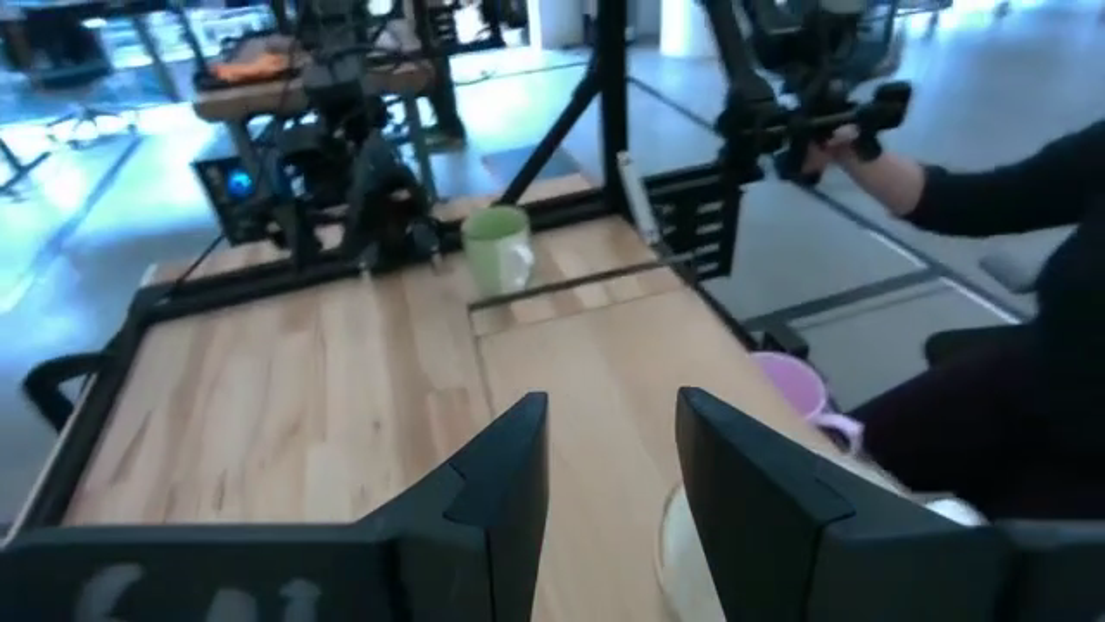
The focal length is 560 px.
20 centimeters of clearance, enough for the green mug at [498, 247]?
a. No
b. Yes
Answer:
b
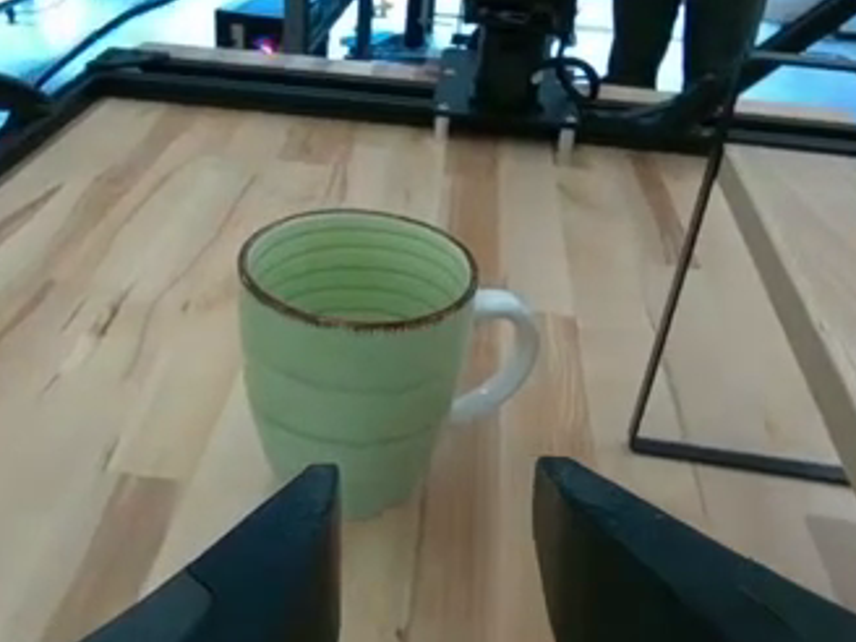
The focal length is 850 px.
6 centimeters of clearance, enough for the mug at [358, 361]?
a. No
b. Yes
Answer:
a
